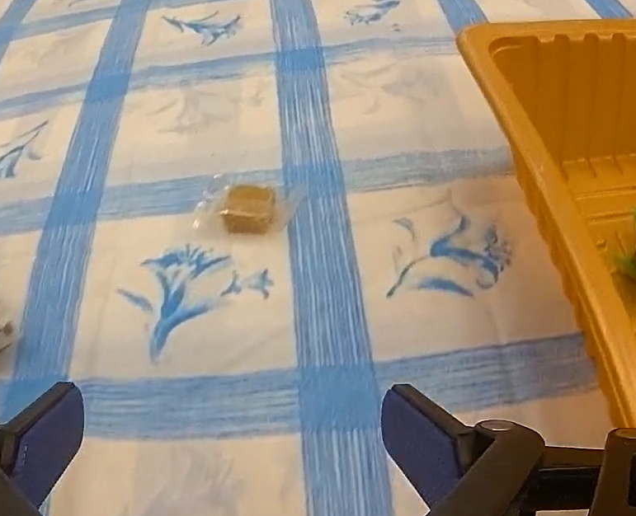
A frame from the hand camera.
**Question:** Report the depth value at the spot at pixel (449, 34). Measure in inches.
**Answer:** 14.8

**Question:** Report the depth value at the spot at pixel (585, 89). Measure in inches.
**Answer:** 10.5

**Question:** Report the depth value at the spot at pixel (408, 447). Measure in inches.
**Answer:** 4.6

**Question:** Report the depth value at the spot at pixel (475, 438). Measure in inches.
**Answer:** 3.8

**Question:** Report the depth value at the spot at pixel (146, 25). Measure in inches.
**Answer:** 16.4

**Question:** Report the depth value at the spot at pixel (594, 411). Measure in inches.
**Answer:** 8.2

